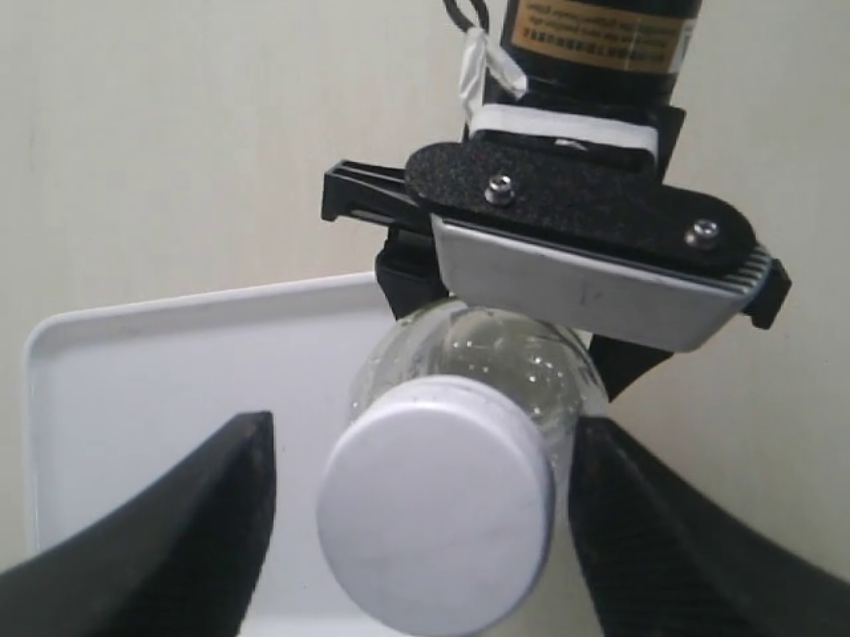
So is the white tray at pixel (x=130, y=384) left of the fingers, or right of them? Answer: left
Which direction and how far sideways to align the fingertips with the white bottle cap in cm? Answer: right: 0.1
How far does the hand need to go straight ahead to be even with the white tray in cm? Leave out the unit. Answer: 24.4
